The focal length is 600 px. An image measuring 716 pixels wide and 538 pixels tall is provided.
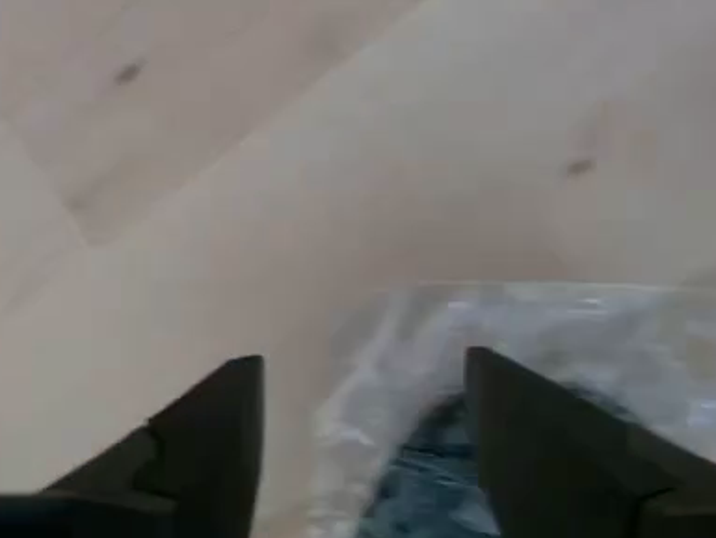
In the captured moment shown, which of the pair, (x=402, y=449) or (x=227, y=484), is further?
(x=402, y=449)

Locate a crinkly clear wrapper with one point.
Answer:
[519, 319]

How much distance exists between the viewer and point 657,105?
0.486ft

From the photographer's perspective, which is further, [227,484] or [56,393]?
[56,393]

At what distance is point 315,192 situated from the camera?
0.15 metres

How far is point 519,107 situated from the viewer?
15.0 centimetres

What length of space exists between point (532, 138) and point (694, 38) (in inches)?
1.68

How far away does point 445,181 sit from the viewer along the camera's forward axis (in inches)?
5.99

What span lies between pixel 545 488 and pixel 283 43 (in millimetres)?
121

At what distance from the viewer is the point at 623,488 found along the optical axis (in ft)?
0.21

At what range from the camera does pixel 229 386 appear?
3.43 inches

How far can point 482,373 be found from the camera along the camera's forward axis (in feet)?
0.32

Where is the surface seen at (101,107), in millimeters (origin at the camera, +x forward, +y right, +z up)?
(157, -70, 44)

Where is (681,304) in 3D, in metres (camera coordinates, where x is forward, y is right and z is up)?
(0.151, 0.077, -0.008)

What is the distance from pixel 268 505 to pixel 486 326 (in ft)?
0.25

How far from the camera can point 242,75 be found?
15.4cm

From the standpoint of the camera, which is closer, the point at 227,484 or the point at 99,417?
the point at 227,484

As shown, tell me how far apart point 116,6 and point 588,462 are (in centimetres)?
15.4
